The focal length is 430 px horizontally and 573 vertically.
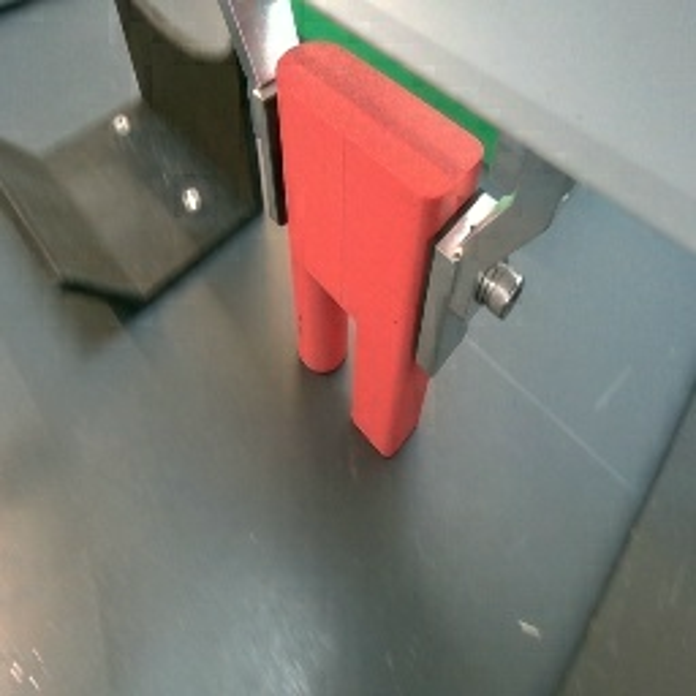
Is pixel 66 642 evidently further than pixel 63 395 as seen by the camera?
No

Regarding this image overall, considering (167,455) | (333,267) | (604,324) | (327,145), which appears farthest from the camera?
(604,324)

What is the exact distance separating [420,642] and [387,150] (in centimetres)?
12.2

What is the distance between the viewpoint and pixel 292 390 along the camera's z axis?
7.53 inches

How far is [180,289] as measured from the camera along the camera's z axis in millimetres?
216

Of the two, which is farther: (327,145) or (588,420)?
(588,420)

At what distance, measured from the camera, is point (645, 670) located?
0.12 meters

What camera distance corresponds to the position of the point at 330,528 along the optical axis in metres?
0.16

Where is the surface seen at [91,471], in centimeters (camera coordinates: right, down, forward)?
(-10.2, 3.8, 17.2)

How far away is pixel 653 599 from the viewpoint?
0.14m

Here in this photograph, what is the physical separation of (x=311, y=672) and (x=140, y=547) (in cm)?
7.3

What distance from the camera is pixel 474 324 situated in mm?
210

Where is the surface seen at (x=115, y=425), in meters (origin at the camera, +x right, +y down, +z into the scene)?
(-0.097, 0.025, 0.182)

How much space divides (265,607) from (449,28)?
14.3 cm

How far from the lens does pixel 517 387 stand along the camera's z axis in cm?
19.4

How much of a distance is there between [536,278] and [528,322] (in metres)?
0.02

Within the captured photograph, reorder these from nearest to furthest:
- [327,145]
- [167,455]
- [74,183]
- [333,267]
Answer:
[327,145] < [333,267] < [167,455] < [74,183]

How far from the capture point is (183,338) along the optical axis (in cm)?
20.3

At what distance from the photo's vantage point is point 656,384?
0.643 feet

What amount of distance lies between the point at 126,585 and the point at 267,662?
2.21 inches

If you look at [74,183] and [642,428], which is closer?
[642,428]

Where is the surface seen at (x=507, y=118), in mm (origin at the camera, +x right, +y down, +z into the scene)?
(29, -30, 73)

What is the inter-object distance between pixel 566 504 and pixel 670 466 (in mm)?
41
